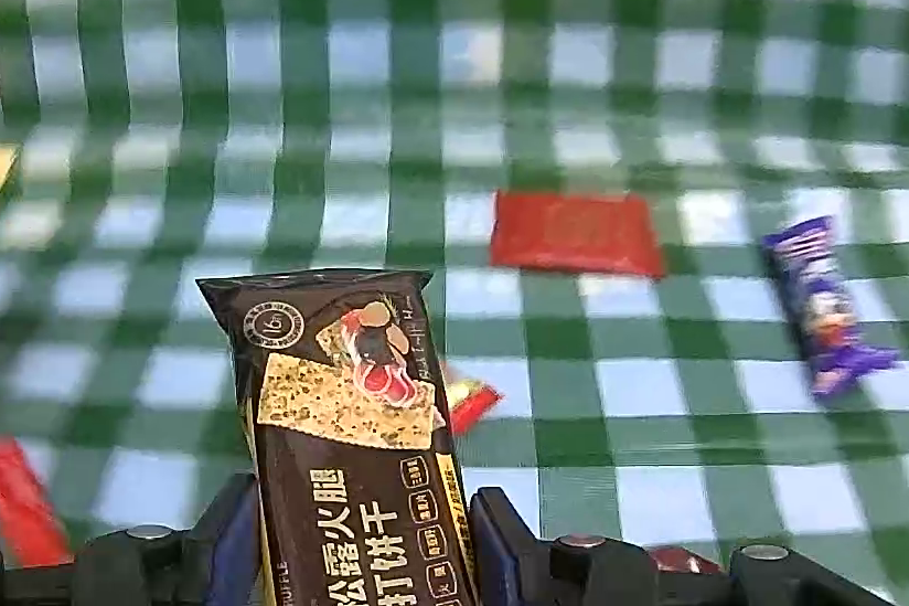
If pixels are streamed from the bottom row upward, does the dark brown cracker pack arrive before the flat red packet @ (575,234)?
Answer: yes
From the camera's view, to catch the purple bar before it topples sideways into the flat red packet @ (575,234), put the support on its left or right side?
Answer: left
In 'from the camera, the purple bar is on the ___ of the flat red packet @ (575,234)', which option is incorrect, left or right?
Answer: left
